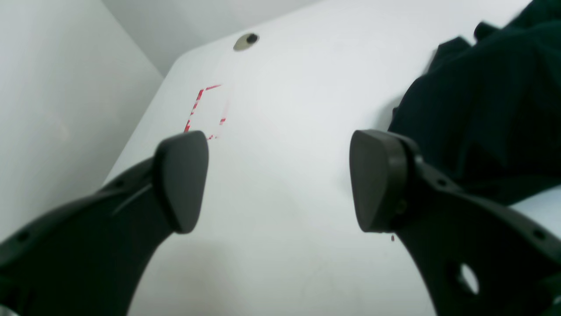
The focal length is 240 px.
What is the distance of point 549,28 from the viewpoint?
19.9 cm

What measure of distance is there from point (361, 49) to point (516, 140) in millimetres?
266

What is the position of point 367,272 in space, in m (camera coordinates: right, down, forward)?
(0.067, 0.092, 0.195)

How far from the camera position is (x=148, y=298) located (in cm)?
25.9

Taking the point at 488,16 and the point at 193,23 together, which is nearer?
the point at 488,16

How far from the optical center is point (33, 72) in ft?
1.715

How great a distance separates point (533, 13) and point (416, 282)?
341mm

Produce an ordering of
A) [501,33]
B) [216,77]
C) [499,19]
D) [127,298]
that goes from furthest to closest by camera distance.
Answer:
[216,77] → [499,19] → [501,33] → [127,298]

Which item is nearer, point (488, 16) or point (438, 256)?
point (438, 256)

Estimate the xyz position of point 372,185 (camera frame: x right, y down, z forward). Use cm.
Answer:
(3.1, 0.9, 8.4)

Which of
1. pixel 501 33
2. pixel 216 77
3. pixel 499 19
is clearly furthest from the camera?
pixel 216 77

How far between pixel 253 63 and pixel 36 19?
1.729ft

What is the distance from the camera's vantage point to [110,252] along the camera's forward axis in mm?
62

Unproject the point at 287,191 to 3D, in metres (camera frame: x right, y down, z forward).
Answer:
(0.002, 0.036, 0.274)

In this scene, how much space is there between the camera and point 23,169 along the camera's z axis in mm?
489

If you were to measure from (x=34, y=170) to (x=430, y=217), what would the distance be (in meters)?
0.730

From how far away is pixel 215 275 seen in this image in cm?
24.6

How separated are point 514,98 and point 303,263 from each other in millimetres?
224

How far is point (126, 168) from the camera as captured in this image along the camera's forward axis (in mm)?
425

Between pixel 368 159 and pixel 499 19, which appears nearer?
pixel 368 159

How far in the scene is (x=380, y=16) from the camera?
426 mm

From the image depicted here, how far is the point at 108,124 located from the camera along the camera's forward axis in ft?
2.162

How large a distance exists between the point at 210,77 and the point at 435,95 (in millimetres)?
446
